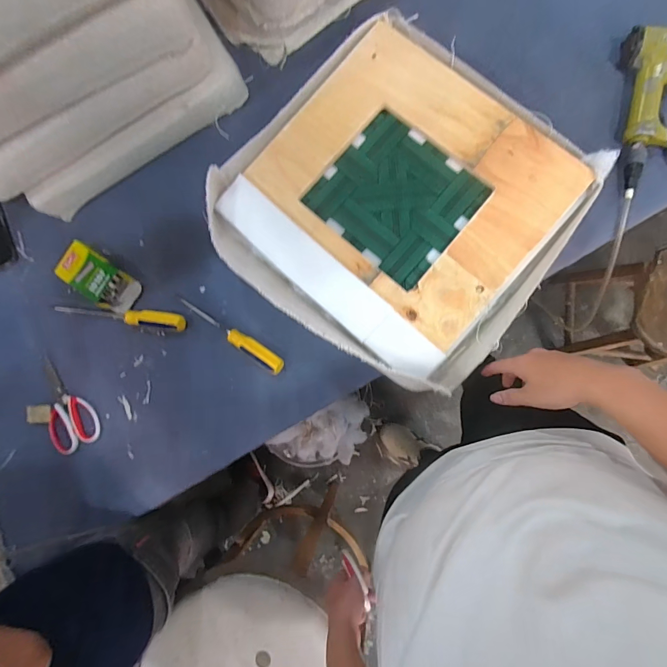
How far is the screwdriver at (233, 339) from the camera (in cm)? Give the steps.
Edge pixels: (180, 298), (283, 369)
True size parallel to the image plane ≈ 22.9 cm
Size in pixels = √((283 − 180)² + (369 − 298)²) = 125 px
Focal length ≈ 370 px
Depth = focal length × true size / size in pixels = 370 × 22.9 / 125 = 67.8 cm
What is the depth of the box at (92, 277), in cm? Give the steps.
Edge pixels: (62, 255), (134, 305)
True size parallel to the image plane ≈ 17.0 cm
Size in pixels = √((134 − 62)² + (305 − 255)²) = 88 px
Depth = focal length × true size / size in pixels = 370 × 17.0 / 88 = 71.5 cm
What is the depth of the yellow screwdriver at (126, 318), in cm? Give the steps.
Edge pixels: (53, 307), (187, 323)
True size parallel to the image plane ≈ 25.9 cm
Size in pixels = √((187 − 53)² + (323 − 307)²) = 135 px
Depth = focal length × true size / size in pixels = 370 × 25.9 / 135 = 71.0 cm
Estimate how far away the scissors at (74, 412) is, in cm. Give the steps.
Edge pixels: (47, 358), (91, 444)
True size parallel to the image plane ≈ 18.9 cm
Size in pixels = √((91 − 47)² + (444 − 358)²) = 97 px
Depth = focal length × true size / size in pixels = 370 × 18.9 / 97 = 72.1 cm
